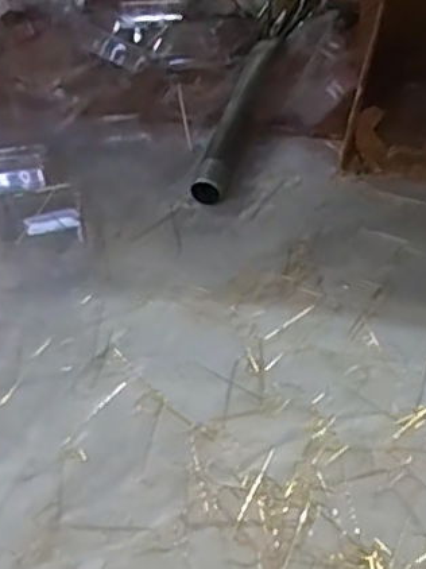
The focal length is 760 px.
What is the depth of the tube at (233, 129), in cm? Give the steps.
Opposite edges: (268, 39), (202, 204)
Actual size ≈ 14.7 cm
Apparent size = √((268 - 202)² + (204 - 39)²) = 178 px
Distance from the camera = focal length × actual size / apparent size = 760 × 14.7 / 178 = 62.8 cm
